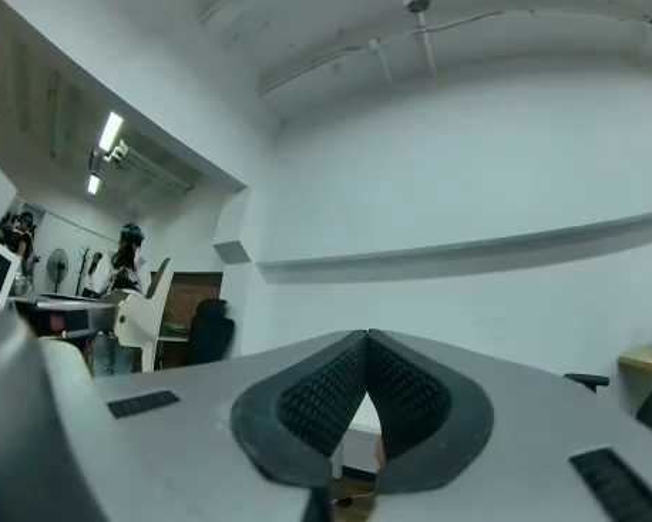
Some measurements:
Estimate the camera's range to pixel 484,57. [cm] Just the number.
100.0

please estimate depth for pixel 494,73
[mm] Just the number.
971

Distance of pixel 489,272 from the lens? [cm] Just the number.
99.2

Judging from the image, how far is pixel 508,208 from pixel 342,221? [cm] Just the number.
102.3

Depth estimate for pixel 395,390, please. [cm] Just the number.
8.6

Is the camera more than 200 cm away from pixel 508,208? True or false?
false

